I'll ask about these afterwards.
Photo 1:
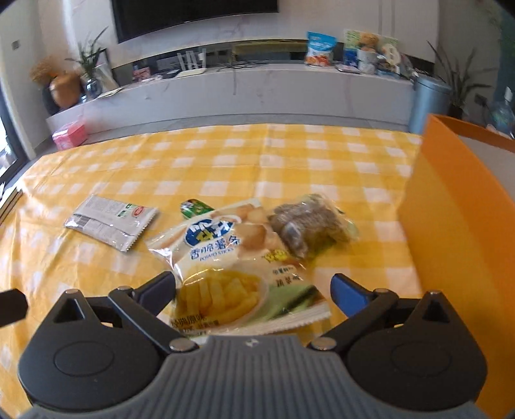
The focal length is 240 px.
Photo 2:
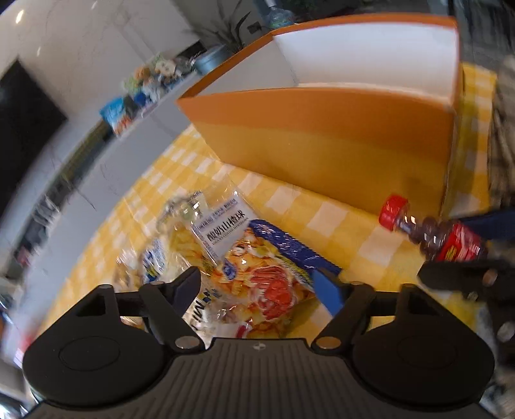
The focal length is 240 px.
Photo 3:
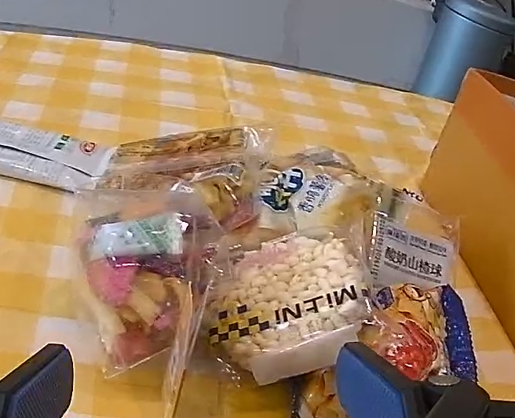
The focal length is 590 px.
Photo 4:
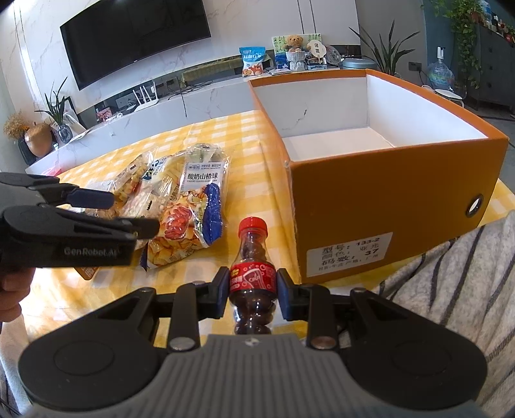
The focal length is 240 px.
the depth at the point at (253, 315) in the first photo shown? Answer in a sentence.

The camera sees the point at (253, 315) in the first photo shown at a depth of 11.4 centimetres.

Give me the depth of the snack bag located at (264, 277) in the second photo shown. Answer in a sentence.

Along the camera's viewing axis, the snack bag located at (264, 277) in the second photo shown is 14.6 centimetres out.

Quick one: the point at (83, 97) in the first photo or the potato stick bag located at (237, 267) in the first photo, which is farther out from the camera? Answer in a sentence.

Out of the potato stick bag located at (237, 267) in the first photo and the point at (83, 97) in the first photo, the one further from the camera is the point at (83, 97) in the first photo.

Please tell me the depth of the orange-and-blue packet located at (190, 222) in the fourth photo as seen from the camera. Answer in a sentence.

The picture puts the orange-and-blue packet located at (190, 222) in the fourth photo at a depth of 22.1 centimetres.

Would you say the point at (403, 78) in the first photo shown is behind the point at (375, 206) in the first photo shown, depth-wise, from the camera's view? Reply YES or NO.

YES

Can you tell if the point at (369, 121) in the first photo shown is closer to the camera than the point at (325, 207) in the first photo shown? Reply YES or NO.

NO

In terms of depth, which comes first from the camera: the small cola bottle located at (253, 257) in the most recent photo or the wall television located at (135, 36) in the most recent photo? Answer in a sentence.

Measured from the camera, the closer of the small cola bottle located at (253, 257) in the most recent photo and the wall television located at (135, 36) in the most recent photo is the small cola bottle.

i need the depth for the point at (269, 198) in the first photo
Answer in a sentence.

The distance from the camera to the point at (269, 198) in the first photo is 24.9 centimetres.

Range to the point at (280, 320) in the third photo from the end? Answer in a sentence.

The point at (280, 320) in the third photo from the end lies at roughly 13.5 centimetres from the camera.

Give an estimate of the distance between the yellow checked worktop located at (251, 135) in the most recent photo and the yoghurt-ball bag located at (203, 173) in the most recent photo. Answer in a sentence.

The straight-line distance between the yellow checked worktop located at (251, 135) in the most recent photo and the yoghurt-ball bag located at (203, 173) in the most recent photo is 19.6 centimetres.

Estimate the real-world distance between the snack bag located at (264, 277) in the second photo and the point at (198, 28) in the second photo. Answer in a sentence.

The 3D distance between the snack bag located at (264, 277) in the second photo and the point at (198, 28) in the second photo comes to 209.5 centimetres.

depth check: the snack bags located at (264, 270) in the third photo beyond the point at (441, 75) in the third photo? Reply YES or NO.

NO

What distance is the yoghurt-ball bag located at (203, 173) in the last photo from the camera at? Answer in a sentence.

The z-distance from the camera to the yoghurt-ball bag located at (203, 173) in the last photo is 28.0 centimetres.

